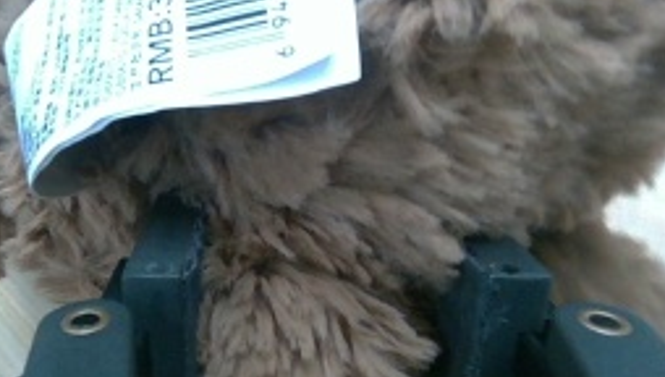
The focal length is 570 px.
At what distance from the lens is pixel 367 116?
79mm

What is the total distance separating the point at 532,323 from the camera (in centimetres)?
7.7

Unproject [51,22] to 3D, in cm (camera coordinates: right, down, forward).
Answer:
(-4.2, -2.5, 8.1)

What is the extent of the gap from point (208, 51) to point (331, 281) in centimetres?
3.6

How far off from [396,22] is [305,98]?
0.015m

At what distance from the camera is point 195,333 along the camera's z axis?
0.248 feet

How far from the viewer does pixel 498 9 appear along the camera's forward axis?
0.249ft

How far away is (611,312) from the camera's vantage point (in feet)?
0.247

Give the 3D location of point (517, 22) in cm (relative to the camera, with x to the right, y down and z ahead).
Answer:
(2.3, -2.1, 7.6)

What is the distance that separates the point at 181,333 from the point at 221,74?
33mm

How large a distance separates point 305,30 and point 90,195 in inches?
1.64

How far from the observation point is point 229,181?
8.0 centimetres

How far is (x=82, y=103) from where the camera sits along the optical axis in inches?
2.95

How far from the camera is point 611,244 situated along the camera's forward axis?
101mm

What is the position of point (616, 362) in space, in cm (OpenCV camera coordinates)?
(3.1, 1.9, 6.6)

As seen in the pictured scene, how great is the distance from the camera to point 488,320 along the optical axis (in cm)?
7.6

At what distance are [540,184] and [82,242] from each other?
70 mm

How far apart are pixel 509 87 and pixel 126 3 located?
0.176 ft
